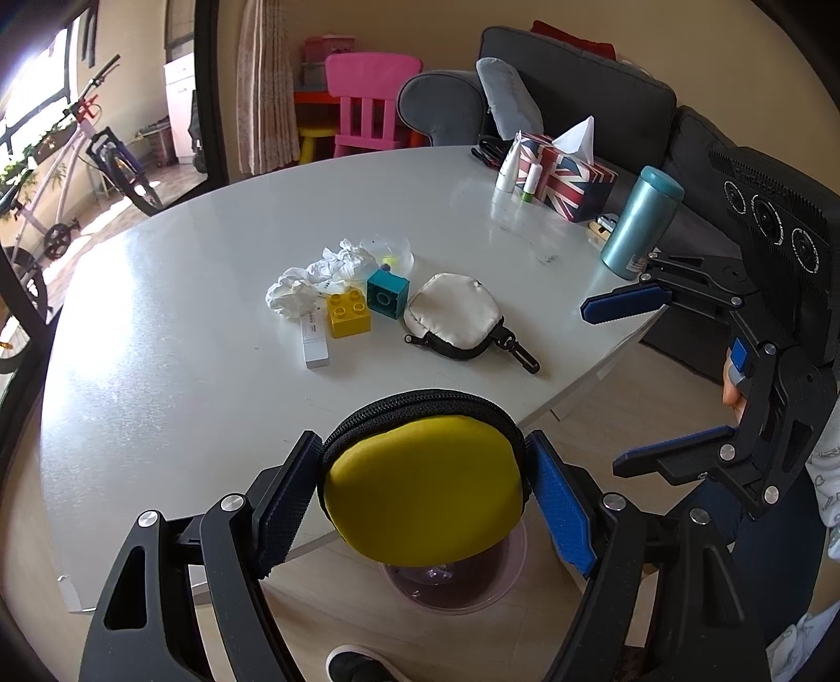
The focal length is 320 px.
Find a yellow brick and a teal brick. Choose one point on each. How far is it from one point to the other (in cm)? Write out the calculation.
Yellow brick: at (347, 313), depth ≈ 25.1 cm
Teal brick: at (387, 294), depth ≈ 26.5 cm
Gap across the image ≈ 3.5 cm
Depth gap = 26.5 − 25.1 = 1.4 cm
Total distance = √(gap across the image² + depth gap²) = √(3.5² + 1.4²) = 3.8 cm
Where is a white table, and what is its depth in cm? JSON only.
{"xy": [157, 315], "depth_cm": 24.8}
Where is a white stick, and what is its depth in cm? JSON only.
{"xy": [314, 341], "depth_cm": 24.3}
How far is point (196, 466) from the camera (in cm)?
17.7
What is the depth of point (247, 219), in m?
0.355
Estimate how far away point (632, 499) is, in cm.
63.9
